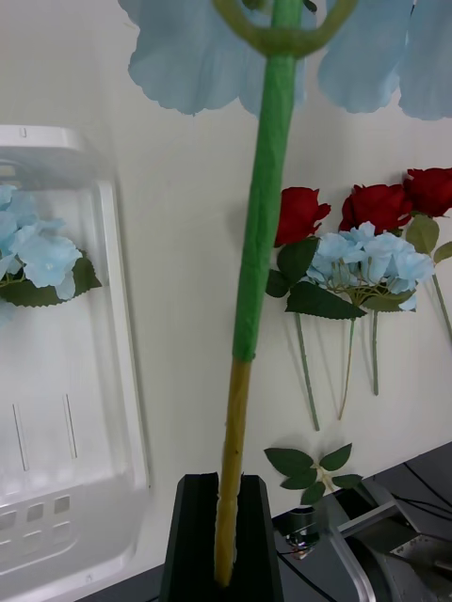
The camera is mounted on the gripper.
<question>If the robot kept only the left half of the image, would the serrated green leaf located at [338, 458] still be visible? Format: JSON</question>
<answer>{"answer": "no"}</answer>
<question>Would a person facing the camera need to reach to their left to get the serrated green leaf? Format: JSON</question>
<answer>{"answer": "yes"}</answer>
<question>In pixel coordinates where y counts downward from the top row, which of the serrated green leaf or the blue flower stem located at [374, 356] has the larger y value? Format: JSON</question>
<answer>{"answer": "the serrated green leaf"}</answer>
